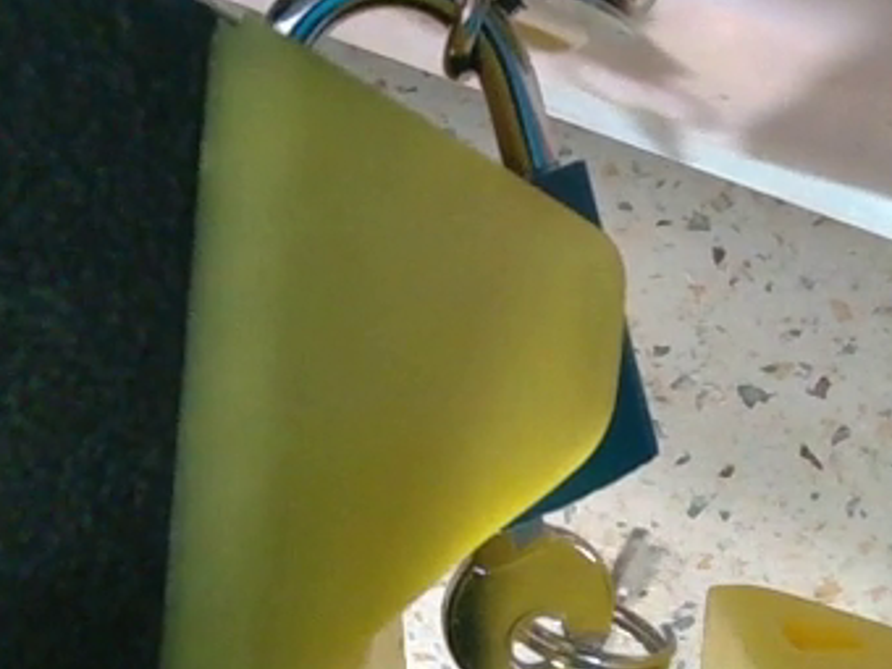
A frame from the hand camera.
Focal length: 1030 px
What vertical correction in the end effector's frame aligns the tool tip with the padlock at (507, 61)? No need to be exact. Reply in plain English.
Move the gripper 0.05 m up.
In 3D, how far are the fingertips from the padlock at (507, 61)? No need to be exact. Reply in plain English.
It's 0.05 m.
